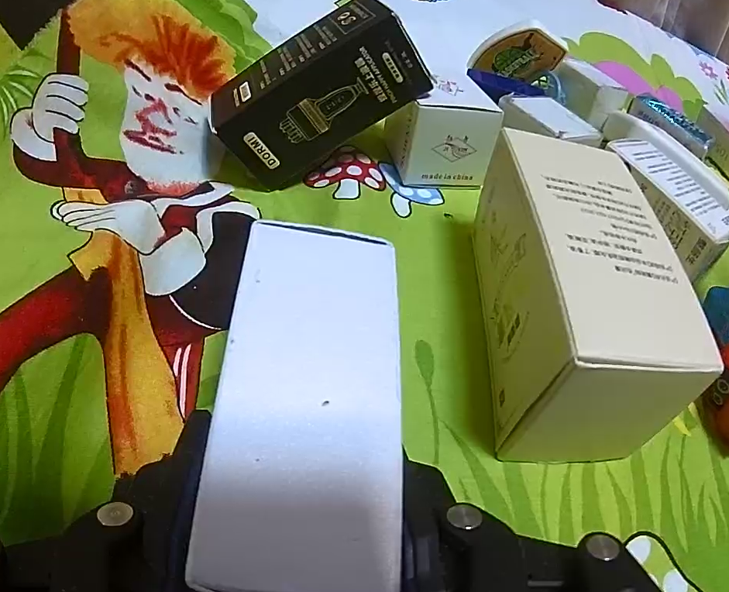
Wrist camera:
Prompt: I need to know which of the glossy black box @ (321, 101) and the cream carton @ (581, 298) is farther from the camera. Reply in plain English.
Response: Seen from the camera, of the glossy black box @ (321, 101) and the cream carton @ (581, 298) the further one is the glossy black box.

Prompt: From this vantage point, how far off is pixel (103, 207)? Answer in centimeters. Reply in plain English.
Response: The distance from the camera to pixel (103, 207) comes out to 14.3cm.

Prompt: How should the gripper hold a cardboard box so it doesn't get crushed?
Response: Gently, by its opposite sides

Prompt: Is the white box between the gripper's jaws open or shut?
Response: The white box looks shut.

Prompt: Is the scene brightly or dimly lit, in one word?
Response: Brightly

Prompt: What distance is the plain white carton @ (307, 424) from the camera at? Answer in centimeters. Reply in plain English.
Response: From the viewpoint of this photo, the plain white carton @ (307, 424) is 8.5cm away.

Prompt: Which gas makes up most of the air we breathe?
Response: Nitrogen

